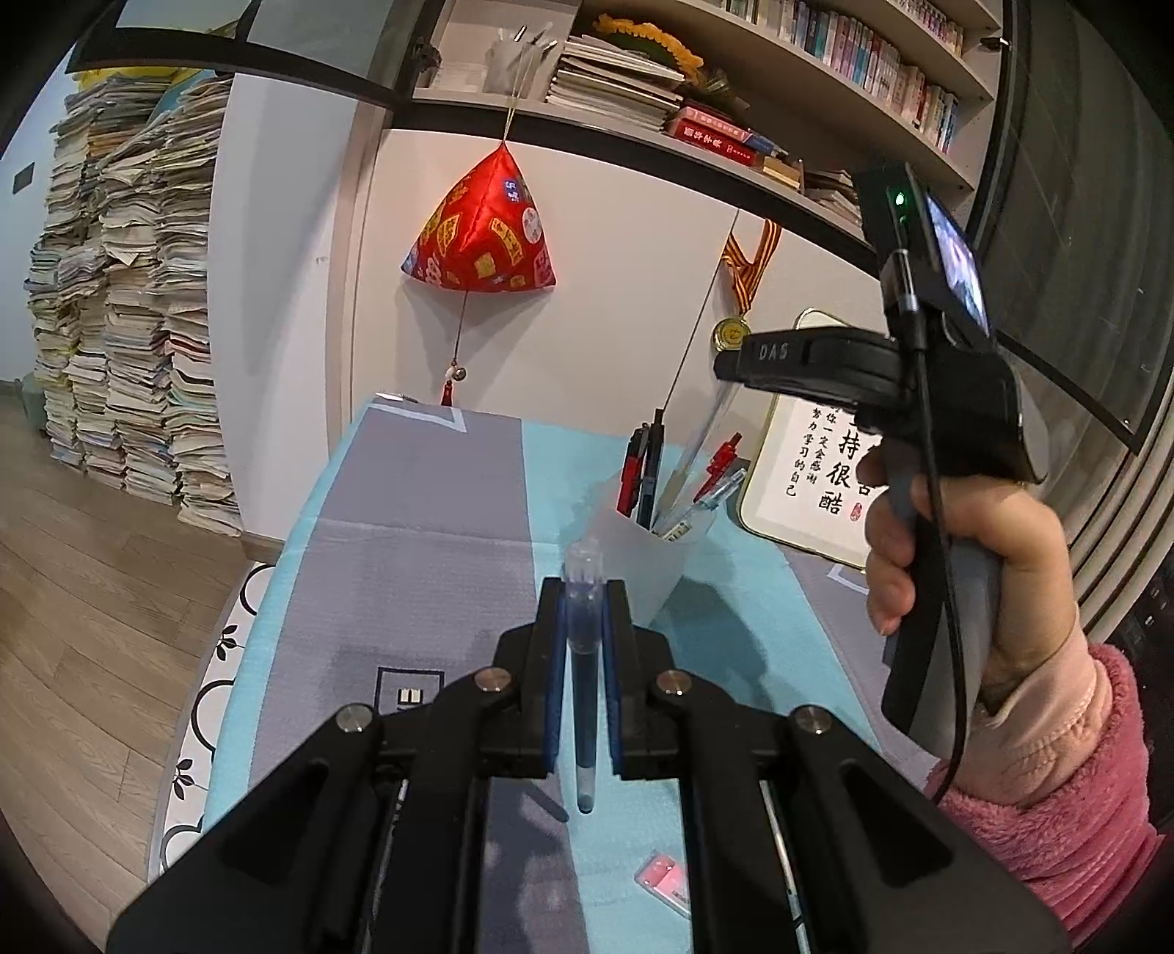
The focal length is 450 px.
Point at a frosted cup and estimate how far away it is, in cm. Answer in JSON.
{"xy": [650, 564], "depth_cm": 25.9}
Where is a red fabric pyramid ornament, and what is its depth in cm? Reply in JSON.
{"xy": [483, 240], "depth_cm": 41.5}
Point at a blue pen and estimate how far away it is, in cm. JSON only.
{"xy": [585, 561], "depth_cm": 11.7}
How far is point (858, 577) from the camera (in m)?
0.427
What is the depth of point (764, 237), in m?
0.572
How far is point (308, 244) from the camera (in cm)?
45.3
